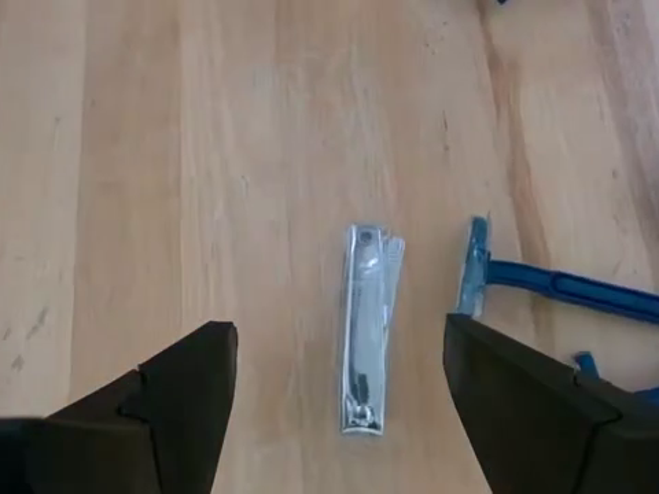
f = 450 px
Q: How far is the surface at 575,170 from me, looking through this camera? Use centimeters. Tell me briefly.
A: The camera is 18.9 centimeters from the surface at 575,170.
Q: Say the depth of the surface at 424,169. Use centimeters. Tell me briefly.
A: It's 19.0 centimeters away.
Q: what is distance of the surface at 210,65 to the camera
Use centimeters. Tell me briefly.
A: It's 20.3 centimeters away.
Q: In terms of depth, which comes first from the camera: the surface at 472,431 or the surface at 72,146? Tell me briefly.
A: The surface at 472,431 is closer to the camera.
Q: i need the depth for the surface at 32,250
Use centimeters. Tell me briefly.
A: 18.2 centimeters from the camera.
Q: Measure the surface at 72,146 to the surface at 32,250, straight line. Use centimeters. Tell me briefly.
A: Close to 5.0 centimeters.
